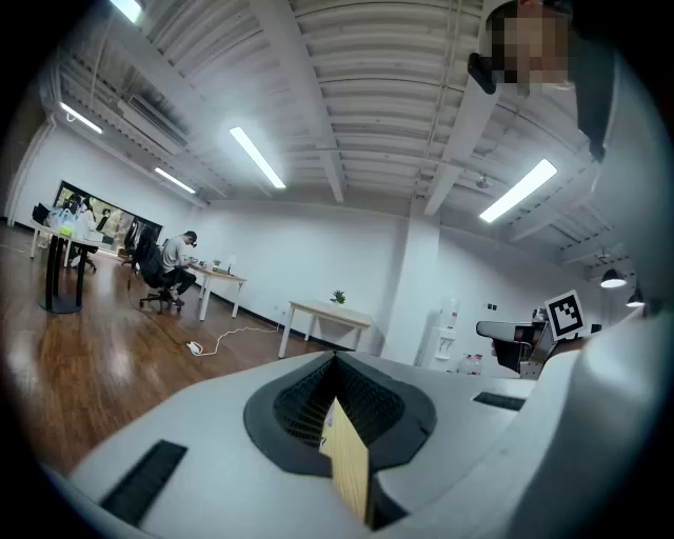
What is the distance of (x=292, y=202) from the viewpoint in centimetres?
315.6

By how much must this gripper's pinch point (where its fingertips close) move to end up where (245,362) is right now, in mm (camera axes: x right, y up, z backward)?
(-971, -931, -1319)

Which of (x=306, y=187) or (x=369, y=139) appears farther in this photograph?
(x=306, y=187)

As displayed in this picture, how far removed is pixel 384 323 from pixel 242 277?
3036mm

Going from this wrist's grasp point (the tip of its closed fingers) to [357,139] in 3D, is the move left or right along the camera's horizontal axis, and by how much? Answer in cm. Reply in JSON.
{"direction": "right", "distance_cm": 27.0}

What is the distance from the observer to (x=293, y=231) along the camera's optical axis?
10.232 ft

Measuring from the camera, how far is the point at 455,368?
210.4cm

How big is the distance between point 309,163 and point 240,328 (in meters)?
2.949

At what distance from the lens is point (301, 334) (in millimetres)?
2767

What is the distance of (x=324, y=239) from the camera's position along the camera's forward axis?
116.29 inches

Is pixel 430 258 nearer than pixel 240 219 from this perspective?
Yes

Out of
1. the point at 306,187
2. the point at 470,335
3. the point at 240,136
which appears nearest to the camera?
the point at 240,136

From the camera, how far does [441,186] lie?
1.728 metres

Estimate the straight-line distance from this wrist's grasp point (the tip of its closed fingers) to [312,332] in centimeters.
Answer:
287.4

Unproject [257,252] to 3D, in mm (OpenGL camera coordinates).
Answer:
(-1701, 397, -3226)

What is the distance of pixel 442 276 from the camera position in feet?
7.957

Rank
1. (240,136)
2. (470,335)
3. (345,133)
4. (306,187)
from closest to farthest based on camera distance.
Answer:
(240,136)
(345,133)
(470,335)
(306,187)

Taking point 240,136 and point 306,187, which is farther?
point 306,187

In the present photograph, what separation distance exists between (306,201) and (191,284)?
8.437ft

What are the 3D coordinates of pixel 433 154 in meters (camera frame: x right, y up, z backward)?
(1.242, 1.495, -1.591)

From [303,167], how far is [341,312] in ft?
8.314

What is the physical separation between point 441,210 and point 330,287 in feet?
8.182

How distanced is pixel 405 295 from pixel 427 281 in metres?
0.412

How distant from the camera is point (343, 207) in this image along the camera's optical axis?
9.494ft

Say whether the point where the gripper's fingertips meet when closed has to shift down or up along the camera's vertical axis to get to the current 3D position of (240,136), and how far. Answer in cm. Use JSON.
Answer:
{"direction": "up", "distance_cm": 155.2}

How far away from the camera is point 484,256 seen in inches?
90.54

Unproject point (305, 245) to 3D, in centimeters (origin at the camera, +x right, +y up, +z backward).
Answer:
(-58.5, 47.5, -301.3)
